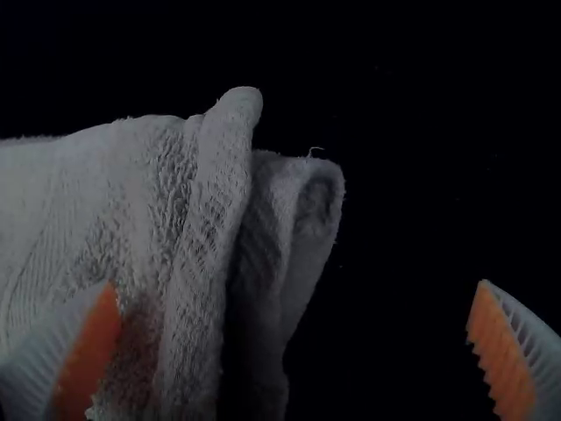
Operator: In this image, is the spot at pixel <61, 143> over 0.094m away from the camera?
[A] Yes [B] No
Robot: [A] Yes
